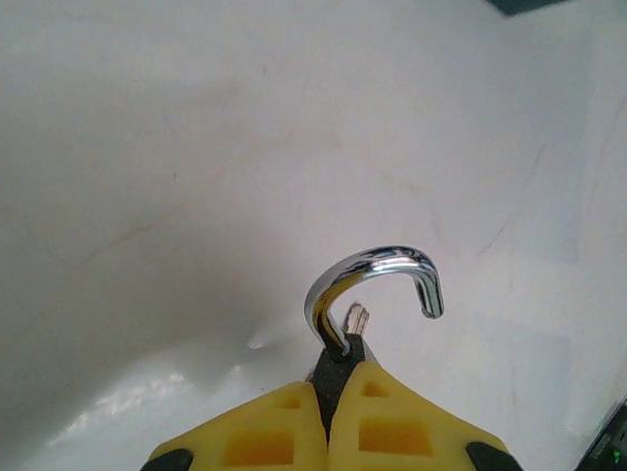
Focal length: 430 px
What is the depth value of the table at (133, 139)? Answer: ~10 cm.
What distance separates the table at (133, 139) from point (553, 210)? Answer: ~25 cm.
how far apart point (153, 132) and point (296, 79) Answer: ~5 cm.
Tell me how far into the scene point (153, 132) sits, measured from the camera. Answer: ~10 cm.
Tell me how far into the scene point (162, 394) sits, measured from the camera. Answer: ~11 cm.
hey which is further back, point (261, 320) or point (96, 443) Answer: Point (261, 320).
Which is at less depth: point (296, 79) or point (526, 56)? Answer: Point (296, 79).
